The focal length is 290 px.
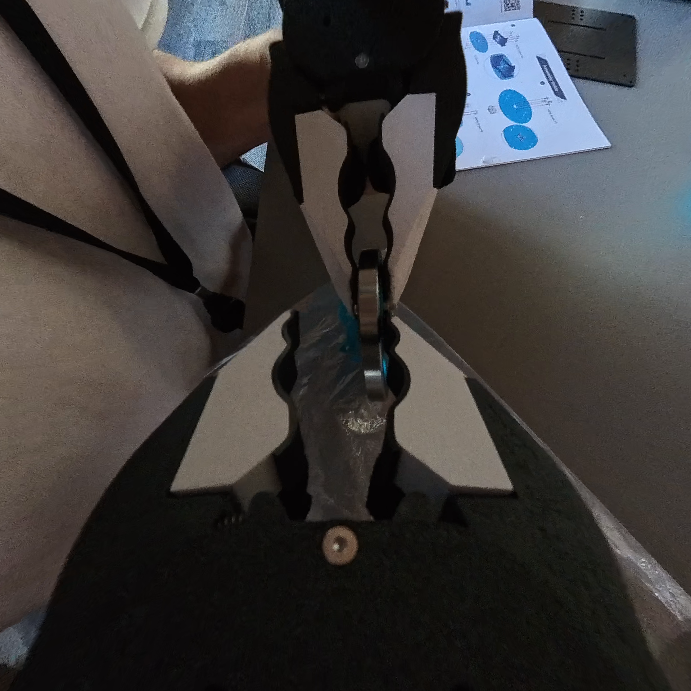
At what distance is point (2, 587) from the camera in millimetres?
123

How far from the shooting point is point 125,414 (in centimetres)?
15.4

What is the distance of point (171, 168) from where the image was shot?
0.599 feet

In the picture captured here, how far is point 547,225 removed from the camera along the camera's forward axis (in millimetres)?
265

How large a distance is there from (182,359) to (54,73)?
147 mm

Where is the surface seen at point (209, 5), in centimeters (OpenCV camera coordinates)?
(-73.3, -183.3, 156.4)

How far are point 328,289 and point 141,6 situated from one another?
223 mm

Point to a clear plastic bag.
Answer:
(329, 411)

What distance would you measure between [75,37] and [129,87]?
25 millimetres

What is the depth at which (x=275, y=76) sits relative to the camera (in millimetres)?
139

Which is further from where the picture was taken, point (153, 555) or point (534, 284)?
point (534, 284)

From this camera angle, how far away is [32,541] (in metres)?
0.13

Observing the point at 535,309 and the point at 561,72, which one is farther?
the point at 561,72

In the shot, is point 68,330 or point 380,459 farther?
point 380,459

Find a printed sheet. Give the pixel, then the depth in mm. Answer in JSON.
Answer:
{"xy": [523, 93], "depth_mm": 317}

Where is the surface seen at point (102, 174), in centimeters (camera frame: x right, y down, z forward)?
(-11.9, -8.4, 14.2)

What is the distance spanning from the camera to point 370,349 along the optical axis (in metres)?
0.14

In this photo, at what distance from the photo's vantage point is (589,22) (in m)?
0.35

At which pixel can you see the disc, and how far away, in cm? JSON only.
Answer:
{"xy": [370, 299], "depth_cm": 13.3}

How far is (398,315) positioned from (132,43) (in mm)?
230
